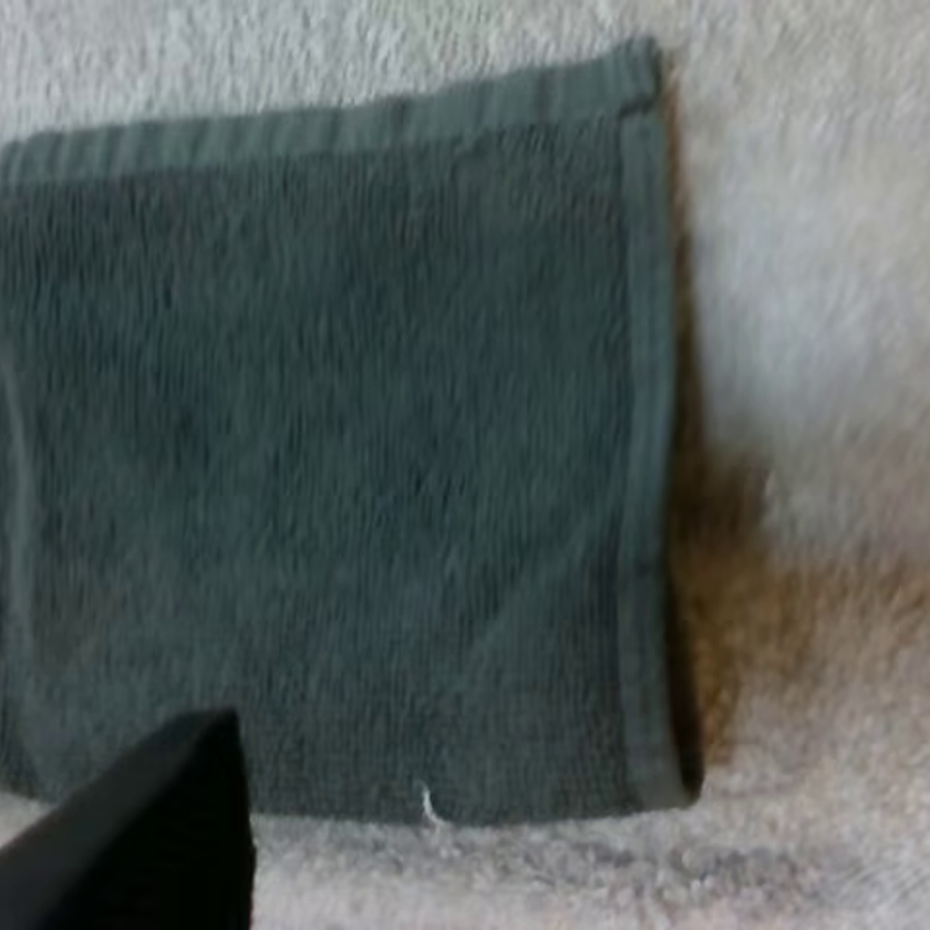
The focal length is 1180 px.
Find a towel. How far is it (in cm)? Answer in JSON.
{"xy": [291, 398], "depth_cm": 24.7}
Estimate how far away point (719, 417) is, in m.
0.222
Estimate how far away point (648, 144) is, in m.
0.221
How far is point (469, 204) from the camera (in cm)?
23.0
